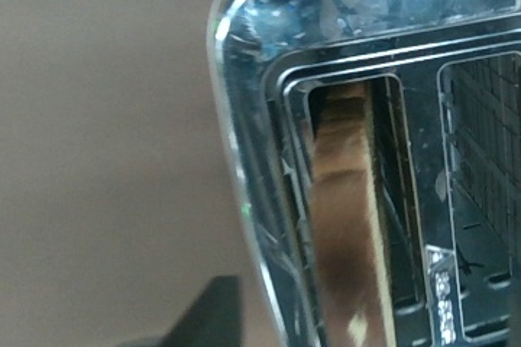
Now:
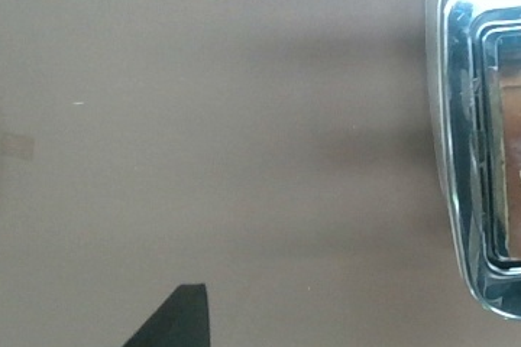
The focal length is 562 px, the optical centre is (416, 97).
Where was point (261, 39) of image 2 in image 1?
[0, 67]
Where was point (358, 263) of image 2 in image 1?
hidden
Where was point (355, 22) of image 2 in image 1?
[141, 32]
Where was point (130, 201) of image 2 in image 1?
out of view
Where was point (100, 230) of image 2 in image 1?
out of view
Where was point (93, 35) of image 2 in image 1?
out of view
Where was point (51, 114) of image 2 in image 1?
out of view
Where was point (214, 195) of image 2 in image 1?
out of view
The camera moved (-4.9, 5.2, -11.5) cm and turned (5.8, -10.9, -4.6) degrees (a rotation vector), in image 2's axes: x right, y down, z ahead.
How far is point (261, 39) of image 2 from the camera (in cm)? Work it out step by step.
Same point in image 1: (0, 67)
Lens distortion: too large to triangulate
Depth ≈ 50.5 cm
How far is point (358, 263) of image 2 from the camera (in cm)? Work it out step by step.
Same point in image 1: hidden, so can't triangulate
Depth ≈ 55.9 cm
